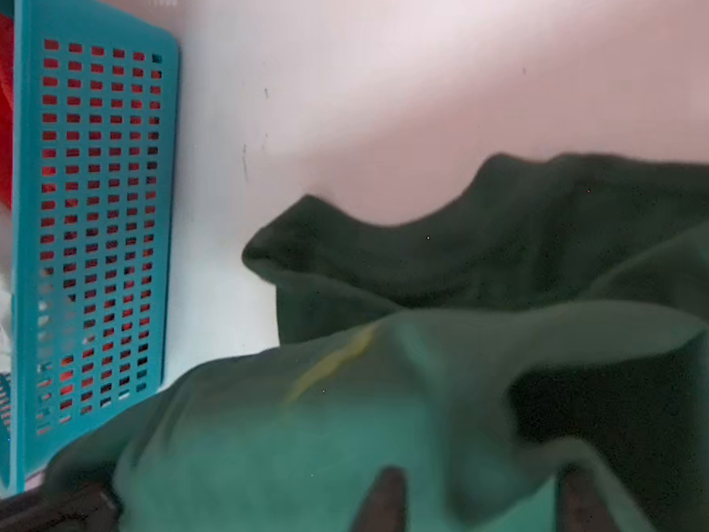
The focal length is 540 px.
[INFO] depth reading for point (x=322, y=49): 0.303 metres
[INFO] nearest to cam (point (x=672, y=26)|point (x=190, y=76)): point (x=672, y=26)
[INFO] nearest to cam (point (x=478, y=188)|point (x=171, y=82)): point (x=478, y=188)
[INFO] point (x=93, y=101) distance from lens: 0.399 metres
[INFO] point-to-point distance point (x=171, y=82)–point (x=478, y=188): 0.300 metres
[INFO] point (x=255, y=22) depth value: 0.353 metres
